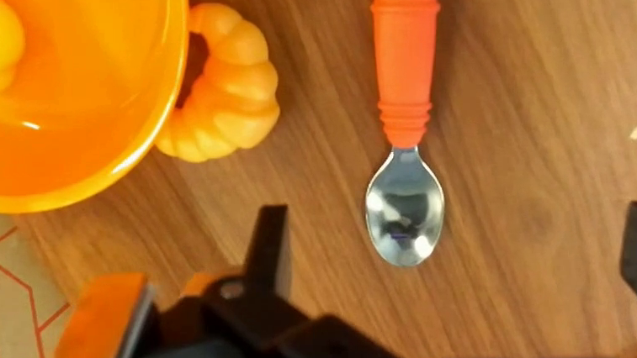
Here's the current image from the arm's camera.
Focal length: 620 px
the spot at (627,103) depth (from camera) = 0.23 meters
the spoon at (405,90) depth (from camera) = 0.22 meters
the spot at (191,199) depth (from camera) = 0.28 meters
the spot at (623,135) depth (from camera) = 0.24 meters
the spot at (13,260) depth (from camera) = 0.32 meters
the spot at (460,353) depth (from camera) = 0.29 meters
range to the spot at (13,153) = 0.26 meters
